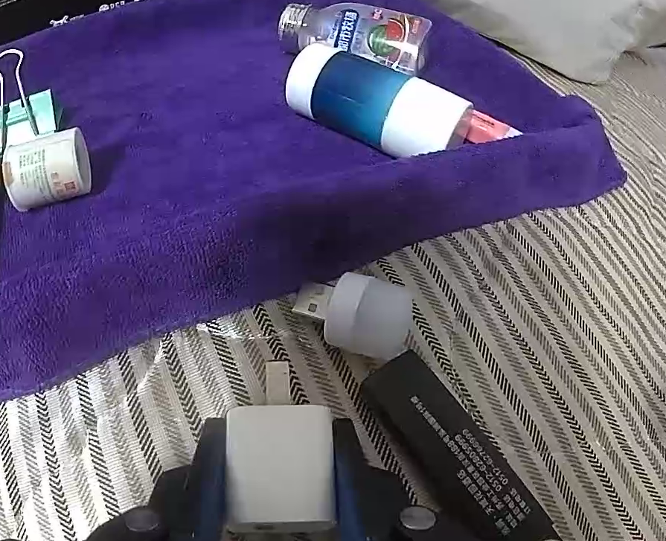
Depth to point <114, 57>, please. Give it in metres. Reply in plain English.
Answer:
In camera coordinates, point <114, 57> has a depth of 0.232 m.
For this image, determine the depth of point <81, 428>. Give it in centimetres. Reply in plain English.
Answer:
Point <81, 428> sits 11.7 cm from the camera.
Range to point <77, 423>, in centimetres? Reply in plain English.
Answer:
In camera coordinates, point <77, 423> has a depth of 11.7 cm.
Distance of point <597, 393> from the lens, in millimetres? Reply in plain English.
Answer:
In camera coordinates, point <597, 393> has a depth of 140 mm.
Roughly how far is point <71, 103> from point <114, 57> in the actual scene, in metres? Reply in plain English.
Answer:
From point <71, 103> to point <114, 57> it is 0.045 m.
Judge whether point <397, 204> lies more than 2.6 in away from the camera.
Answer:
yes
